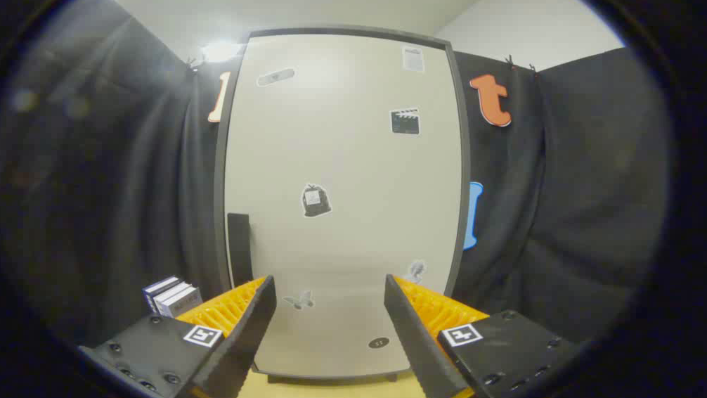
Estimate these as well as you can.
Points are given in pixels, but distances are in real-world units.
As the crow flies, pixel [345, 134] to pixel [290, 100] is 3.2 inches.
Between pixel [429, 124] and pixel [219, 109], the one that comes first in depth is pixel [429, 124].
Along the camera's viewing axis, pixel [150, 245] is 23.2 inches out.
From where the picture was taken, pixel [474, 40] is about 35.6 inches away.
